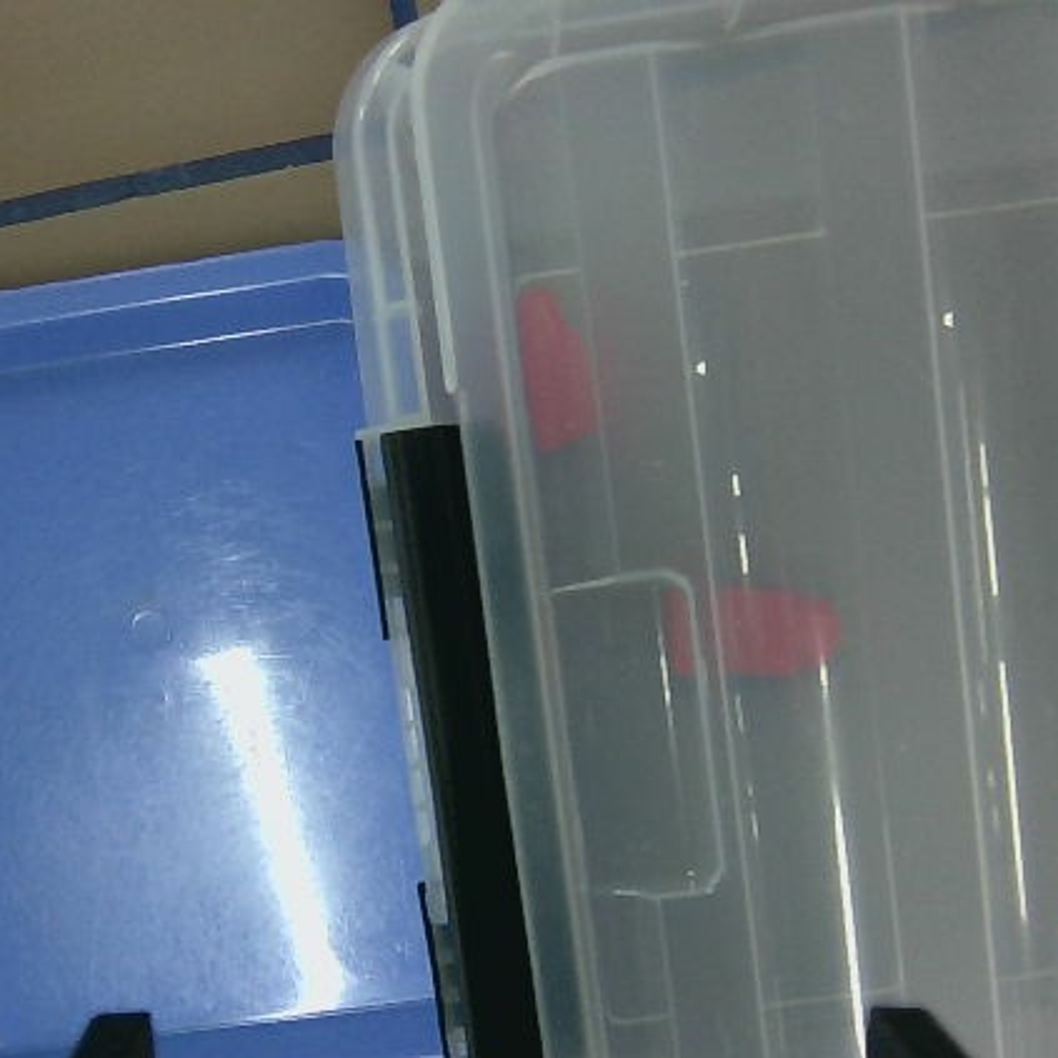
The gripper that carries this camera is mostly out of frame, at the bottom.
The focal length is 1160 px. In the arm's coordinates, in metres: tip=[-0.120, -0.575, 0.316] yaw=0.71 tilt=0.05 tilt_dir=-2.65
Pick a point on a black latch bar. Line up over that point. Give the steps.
Black latch bar: at (458, 776)
Going straight down, the gripper lands at: (499, 773)
Error right in the picture ≈ -0.011 m
Error up in the picture ≈ 0.000 m
Picture right, in the arm's axes = (cos(yaw), sin(yaw)) = (cos(0.71), sin(0.71)) = (0.758, 0.652)
Picture up, in the arm's axes = (-sin(yaw), cos(yaw)) = (-0.652, 0.758)
Move = error right · picture right + error up · picture up = -0.011 · (0.758, 0.652) + 0.000 · (-0.652, 0.758) = (-0.008, -0.007) m
Target = tip + move = (-0.120, -0.575) + (-0.008, -0.007) = (-0.128, -0.582) m
Length of the move = √((-0.008)² + (-0.007)²) = 0.011 m
Lined up to begin with (within 0.02 m)? 0.011 < 0.02, so yes
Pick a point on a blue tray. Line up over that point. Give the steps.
Blue tray: at (96, 751)
Going straight down, the gripper lands at: (499, 773)
Error right in the picture ≈ -0.165 m
Error up in the picture ≈ -0.032 m
Picture right, in the arm's axes = (cos(yaw), sin(yaw)) = (cos(0.71), sin(0.71)) = (0.758, 0.652)
Picture up, in the arm's axes = (-sin(yaw), cos(yaw)) = (-0.652, 0.758)
Move = error right · picture right + error up · picture up = -0.165 · (0.758, 0.652) + (-0.032) · (-0.652, 0.758) = (-0.104, -0.132) m
Target = tip + move = (-0.120, -0.575) + (-0.104, -0.132) = (-0.224, -0.707) m
Length of the move = √((-0.104)² + (-0.132)²) = 0.168 m
Lined up to begin with (within 0.02 m)? 0.168 ≥ 0.02, so no
